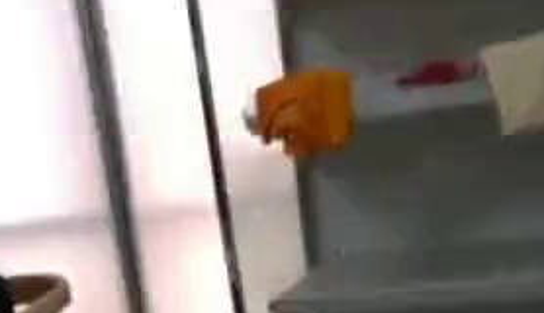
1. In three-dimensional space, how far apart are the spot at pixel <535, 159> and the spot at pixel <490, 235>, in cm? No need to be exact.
21 cm
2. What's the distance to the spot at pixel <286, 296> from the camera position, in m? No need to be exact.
1.28 m
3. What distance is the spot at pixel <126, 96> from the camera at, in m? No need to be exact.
2.09 m
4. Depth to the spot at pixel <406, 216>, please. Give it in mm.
1539 mm
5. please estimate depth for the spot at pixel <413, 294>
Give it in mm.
1158 mm
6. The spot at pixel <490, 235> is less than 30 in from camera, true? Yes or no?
No
